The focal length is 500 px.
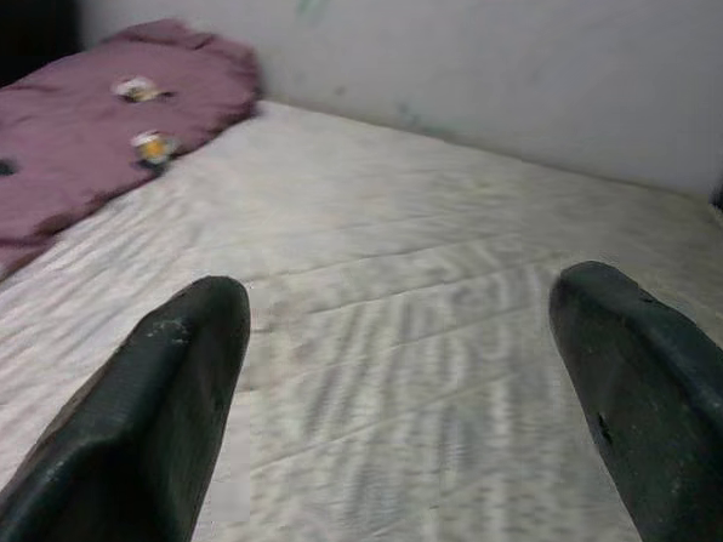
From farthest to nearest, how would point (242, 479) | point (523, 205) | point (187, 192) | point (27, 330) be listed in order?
point (523, 205)
point (187, 192)
point (27, 330)
point (242, 479)

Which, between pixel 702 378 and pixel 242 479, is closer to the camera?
pixel 702 378

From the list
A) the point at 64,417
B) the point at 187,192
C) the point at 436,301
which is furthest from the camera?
the point at 187,192

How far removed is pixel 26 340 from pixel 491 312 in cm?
58.7

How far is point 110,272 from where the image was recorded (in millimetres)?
664

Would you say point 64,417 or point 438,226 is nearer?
point 64,417

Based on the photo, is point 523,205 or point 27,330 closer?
point 27,330

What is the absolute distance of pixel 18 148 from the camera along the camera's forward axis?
0.871 m

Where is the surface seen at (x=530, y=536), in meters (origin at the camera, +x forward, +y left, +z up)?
(0.440, -0.154, -0.241)

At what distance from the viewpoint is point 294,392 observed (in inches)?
21.14

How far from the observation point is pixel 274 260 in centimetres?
73.6

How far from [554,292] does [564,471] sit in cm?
48.1

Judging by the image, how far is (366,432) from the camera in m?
0.507

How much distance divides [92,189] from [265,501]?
608mm

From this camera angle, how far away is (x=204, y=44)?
1.288 meters

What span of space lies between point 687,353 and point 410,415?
1.612 ft

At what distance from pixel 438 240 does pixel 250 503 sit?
0.547 m

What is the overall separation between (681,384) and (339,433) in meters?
0.470

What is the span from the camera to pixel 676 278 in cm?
86.9

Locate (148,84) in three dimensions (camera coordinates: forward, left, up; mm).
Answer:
(1162, 504, 443)

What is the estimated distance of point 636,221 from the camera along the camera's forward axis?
1.042 m

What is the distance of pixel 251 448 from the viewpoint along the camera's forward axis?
0.474 metres

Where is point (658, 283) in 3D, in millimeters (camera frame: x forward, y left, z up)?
(850, -523, -22)
